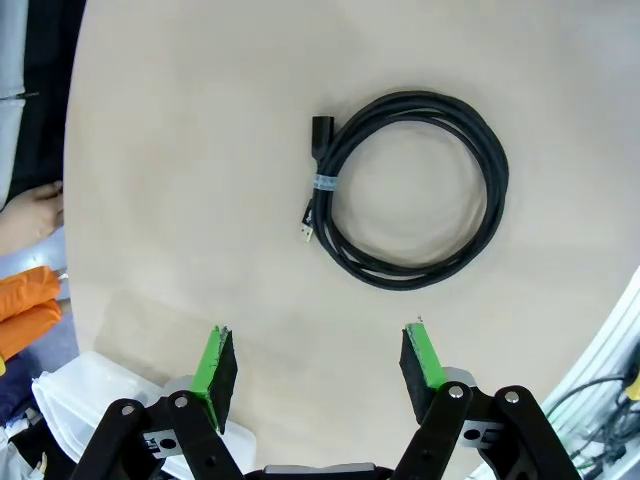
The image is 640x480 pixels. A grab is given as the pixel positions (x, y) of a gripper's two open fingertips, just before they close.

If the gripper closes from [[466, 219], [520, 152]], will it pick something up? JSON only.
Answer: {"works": false, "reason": "slips"}

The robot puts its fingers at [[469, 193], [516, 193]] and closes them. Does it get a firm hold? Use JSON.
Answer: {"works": true}

